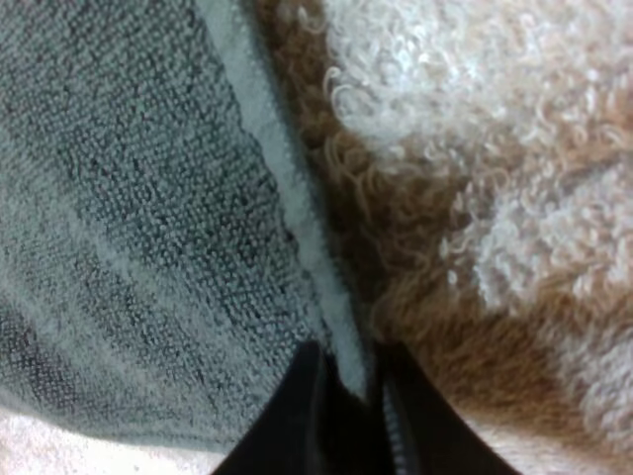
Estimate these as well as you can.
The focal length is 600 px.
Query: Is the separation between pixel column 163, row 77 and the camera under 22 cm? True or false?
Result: true
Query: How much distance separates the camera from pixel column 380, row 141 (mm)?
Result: 100 mm
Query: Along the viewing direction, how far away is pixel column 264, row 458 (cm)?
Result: 7.5 cm
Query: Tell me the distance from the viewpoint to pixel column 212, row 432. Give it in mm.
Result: 170 mm
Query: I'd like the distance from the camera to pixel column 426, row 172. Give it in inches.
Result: 3.9 in
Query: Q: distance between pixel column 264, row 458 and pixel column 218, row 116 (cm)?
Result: 6.5 cm
